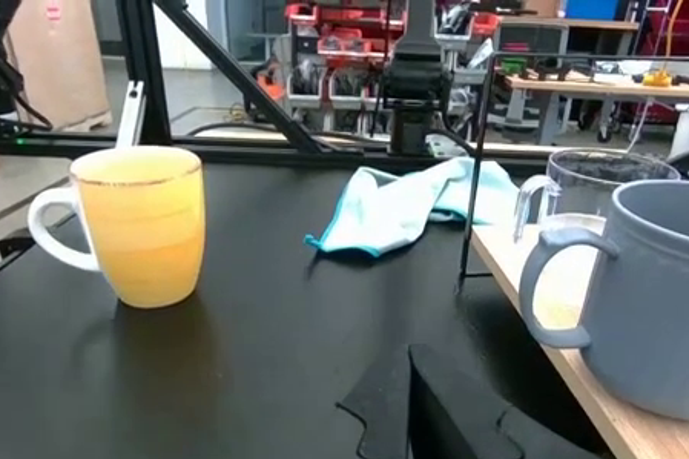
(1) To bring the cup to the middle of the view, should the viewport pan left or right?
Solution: left
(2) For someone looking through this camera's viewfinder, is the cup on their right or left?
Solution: left
